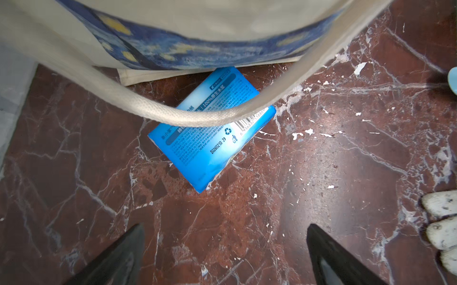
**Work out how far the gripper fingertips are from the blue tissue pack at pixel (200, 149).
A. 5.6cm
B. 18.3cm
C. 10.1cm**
C

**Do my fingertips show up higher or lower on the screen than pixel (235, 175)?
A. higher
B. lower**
B

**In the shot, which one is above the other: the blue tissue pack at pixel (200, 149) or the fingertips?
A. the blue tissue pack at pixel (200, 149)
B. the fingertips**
A

